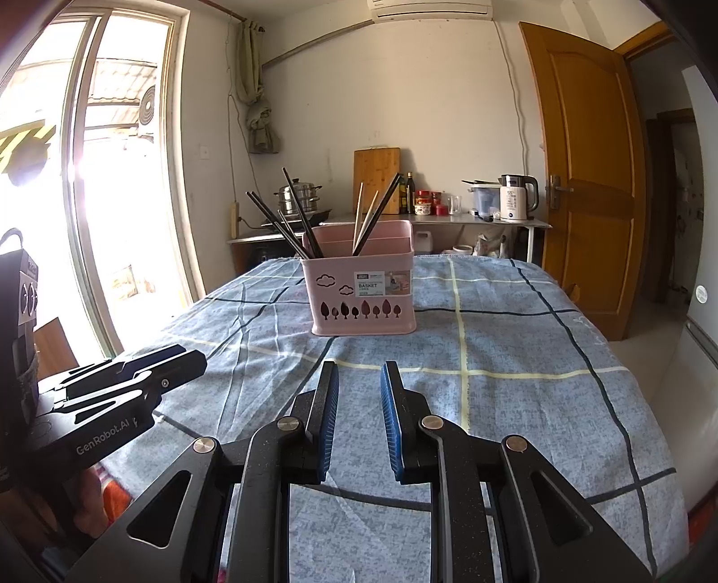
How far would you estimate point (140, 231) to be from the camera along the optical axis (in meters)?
2.599

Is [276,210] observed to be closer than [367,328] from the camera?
No

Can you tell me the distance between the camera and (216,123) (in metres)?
1.294

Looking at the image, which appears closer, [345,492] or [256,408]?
[345,492]

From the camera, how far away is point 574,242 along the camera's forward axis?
1.142m

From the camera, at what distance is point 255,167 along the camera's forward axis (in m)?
1.729

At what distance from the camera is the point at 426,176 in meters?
1.587

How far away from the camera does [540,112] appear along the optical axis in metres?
0.942

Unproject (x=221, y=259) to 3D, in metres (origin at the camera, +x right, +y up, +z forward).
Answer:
(-0.842, 0.257, 1.567)

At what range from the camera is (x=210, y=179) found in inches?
54.06

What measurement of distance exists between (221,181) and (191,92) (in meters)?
0.645

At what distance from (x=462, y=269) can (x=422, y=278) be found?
0.108 m

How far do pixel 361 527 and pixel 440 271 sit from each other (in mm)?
533

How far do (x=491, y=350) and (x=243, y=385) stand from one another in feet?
0.960

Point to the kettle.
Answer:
(516, 197)

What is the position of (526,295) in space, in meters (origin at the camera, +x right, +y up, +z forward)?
(0.304, 0.010, 0.429)

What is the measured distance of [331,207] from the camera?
72.22 inches

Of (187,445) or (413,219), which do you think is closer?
(187,445)
